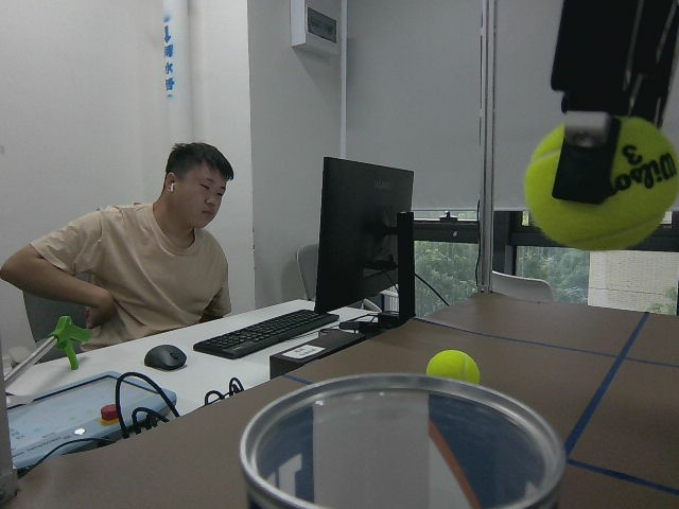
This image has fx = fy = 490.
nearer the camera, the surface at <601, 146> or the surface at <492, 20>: The surface at <601, 146>.
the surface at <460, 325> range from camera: 1.0 metres.
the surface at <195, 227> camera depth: 1.5 metres.
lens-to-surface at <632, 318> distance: 1.1 metres.
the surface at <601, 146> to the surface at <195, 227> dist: 1.4 metres.
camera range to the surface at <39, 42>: 2.2 metres.
